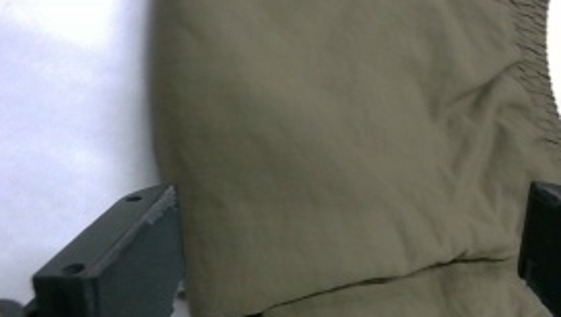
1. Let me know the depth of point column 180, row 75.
~4.8 in.
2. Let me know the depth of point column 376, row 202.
~5.7 in.
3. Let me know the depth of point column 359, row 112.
~6.9 in.
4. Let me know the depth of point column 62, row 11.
~5.0 in.
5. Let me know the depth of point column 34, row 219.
~4.3 in.
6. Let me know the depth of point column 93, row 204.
~4.7 in.
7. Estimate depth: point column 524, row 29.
~11.0 in.
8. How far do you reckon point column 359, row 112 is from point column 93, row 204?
~4.0 in.
